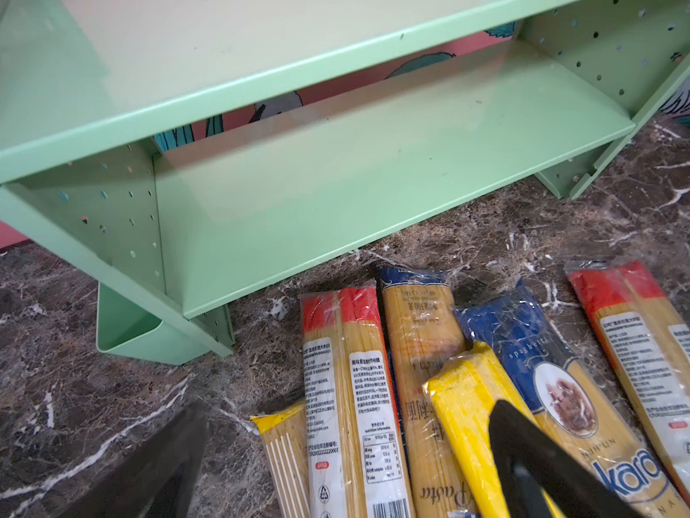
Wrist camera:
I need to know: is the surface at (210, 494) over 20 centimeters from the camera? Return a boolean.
True
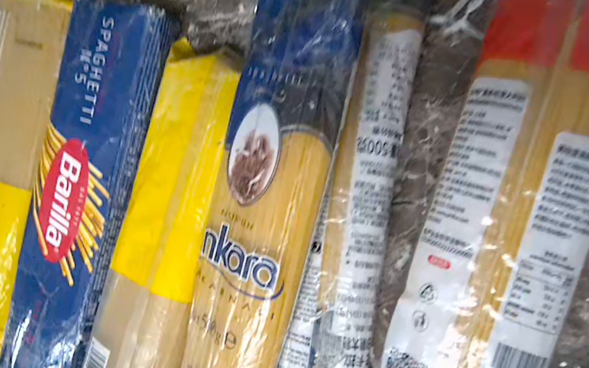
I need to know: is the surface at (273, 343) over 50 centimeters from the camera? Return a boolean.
False
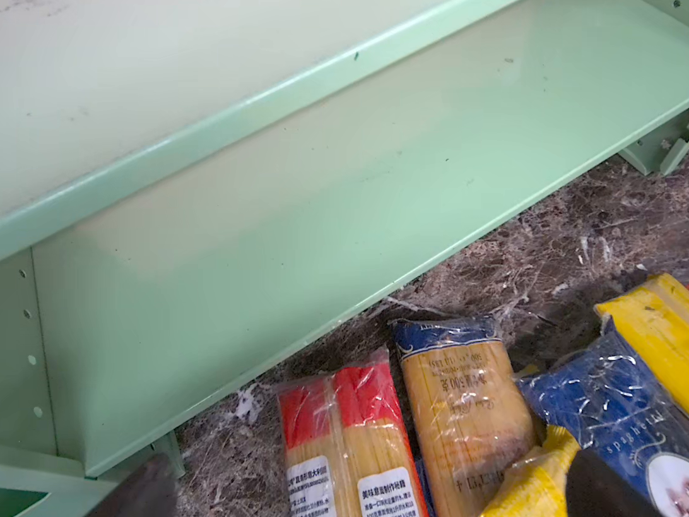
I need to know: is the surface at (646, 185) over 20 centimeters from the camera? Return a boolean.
True
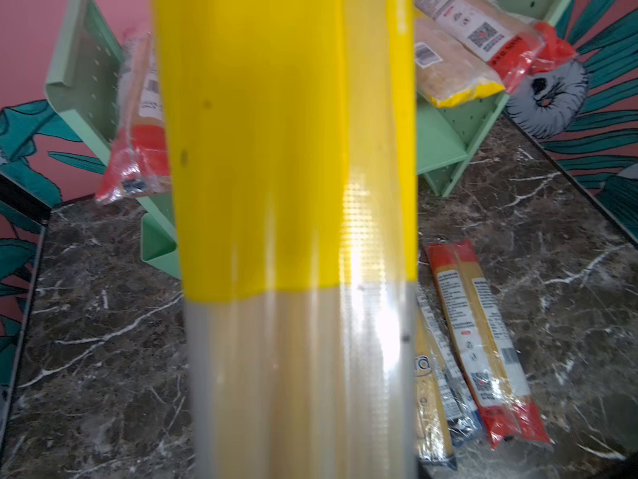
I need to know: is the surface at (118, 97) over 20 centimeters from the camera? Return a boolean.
True
